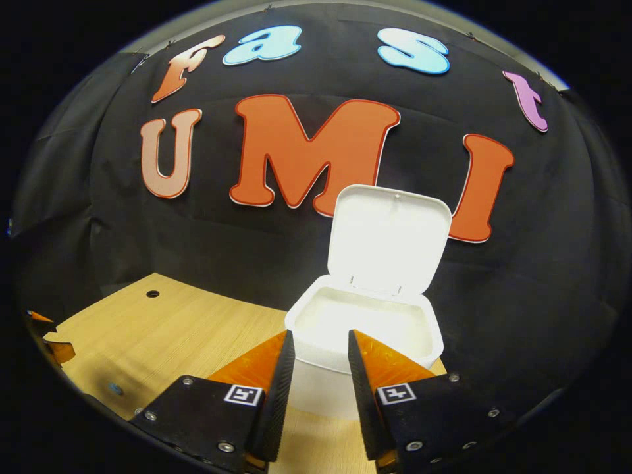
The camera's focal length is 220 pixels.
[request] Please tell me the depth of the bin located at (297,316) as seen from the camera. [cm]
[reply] 24.5 centimeters
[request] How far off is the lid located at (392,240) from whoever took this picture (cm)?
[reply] 32.1 centimeters
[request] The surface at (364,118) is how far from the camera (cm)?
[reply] 35.3 centimeters
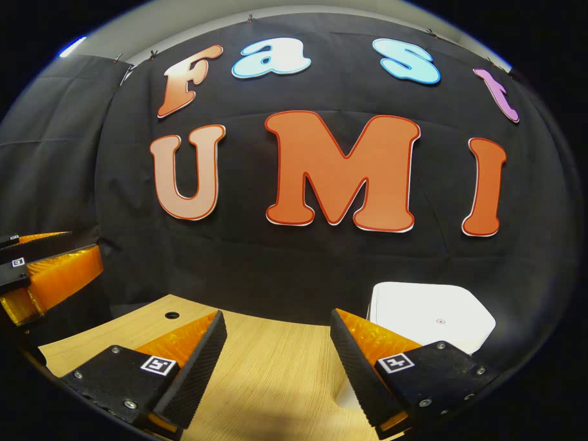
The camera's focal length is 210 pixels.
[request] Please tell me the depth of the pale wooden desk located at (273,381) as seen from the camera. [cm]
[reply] 33.3 centimeters
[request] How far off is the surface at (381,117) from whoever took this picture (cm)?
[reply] 37.1 centimeters
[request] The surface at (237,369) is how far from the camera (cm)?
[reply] 36.7 centimeters
